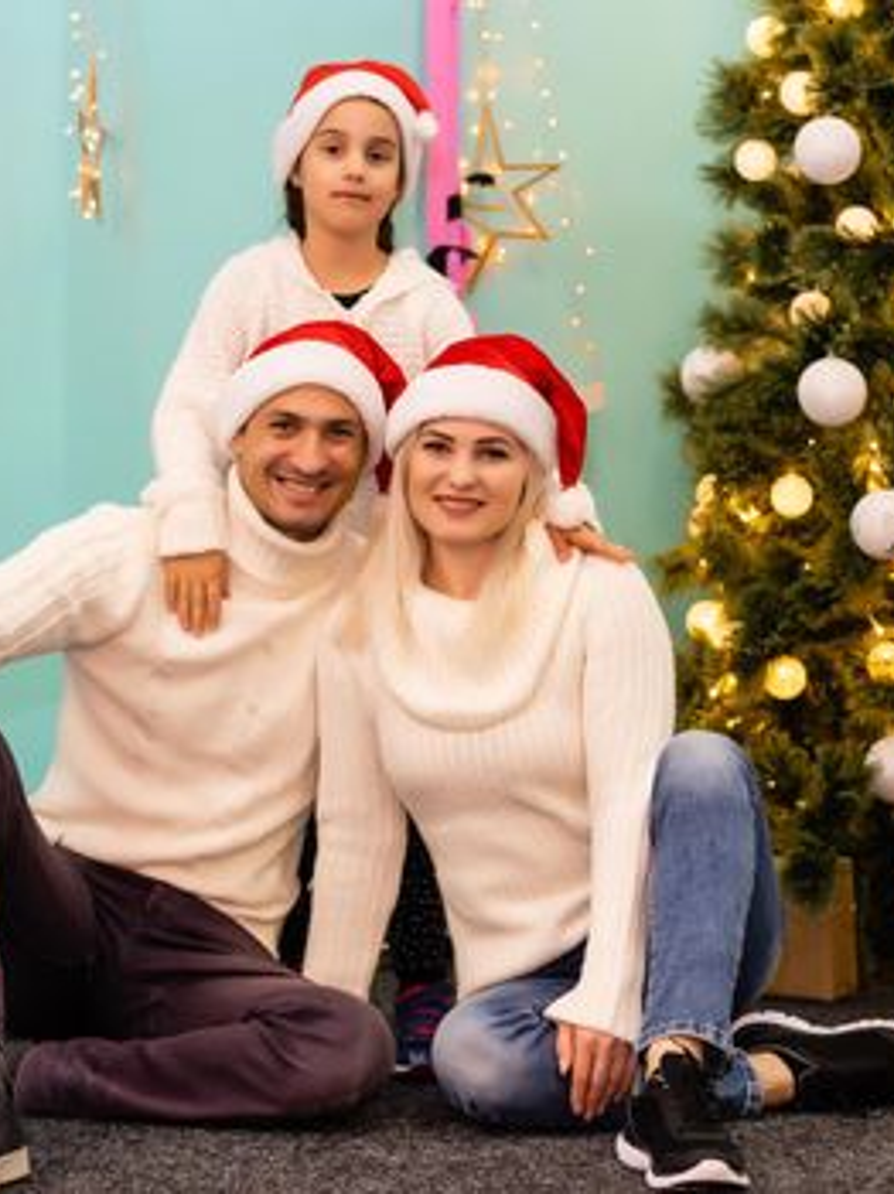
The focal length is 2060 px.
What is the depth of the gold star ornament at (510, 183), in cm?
348.2
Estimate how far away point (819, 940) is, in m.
2.99
